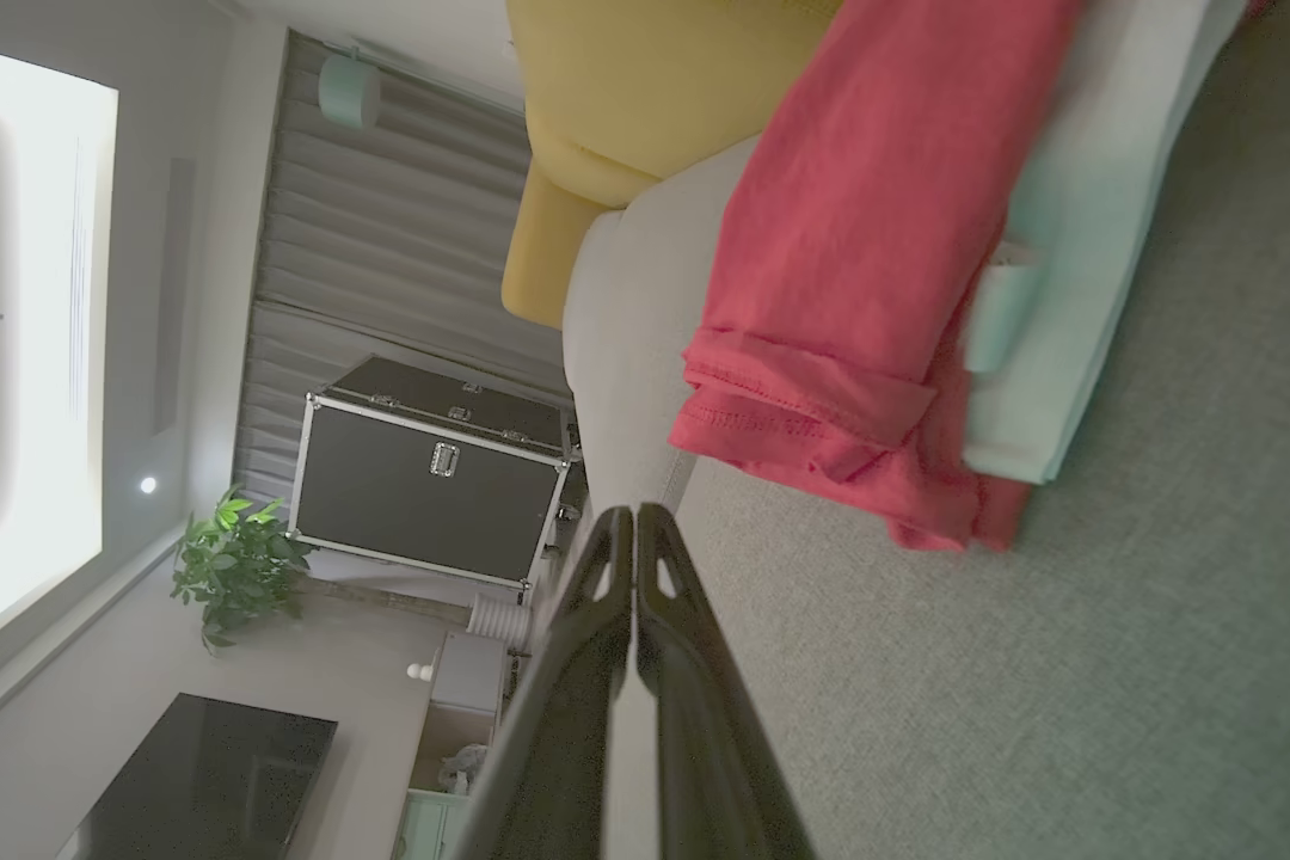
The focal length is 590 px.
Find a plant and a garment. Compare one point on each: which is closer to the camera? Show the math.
Plant: at (235, 560), depth ≈ 296.8 cm
Garment: at (880, 275), depth ≈ 14.6 cm
Comparison: 14.6 < 296.8
Answer: garment
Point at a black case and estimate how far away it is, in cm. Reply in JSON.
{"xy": [424, 472], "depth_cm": 267.7}
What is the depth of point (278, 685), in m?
2.90
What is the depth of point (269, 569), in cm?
311.8
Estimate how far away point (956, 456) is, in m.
0.15
